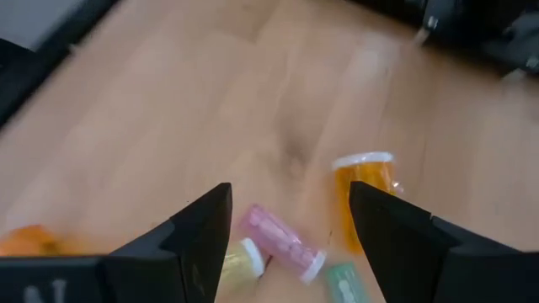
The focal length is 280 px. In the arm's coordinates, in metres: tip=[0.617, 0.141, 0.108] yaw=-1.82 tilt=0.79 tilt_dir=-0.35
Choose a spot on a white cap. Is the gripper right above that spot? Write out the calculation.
White cap: at (364, 158)
Where the gripper would land: (270, 230)
Offset right in the picture: about 0.083 m
Offset up in the picture: about 0.063 m
Picture right, in the arm's axes = (cos(yaw), sin(yaw)) = (cos(-1.82), sin(-1.82)) = (-0.247, -0.969)
Picture up, in the arm's axes = (-sin(yaw), cos(yaw)) = (0.969, -0.247)
Move = offset right * picture right + offset up * picture up = 0.083 * (-0.247, -0.969) + 0.063 * (0.969, -0.247) = (0.041, -0.096) m
Goal = tip + move = (0.617, 0.141) + (0.041, -0.096) = (0.658, 0.045) m
Length of the move = sqrt(0.041^2 + (-0.096)^2) = 0.104 m
Lined up (within 0.02 m)? 0.104 >= 0.02, so no
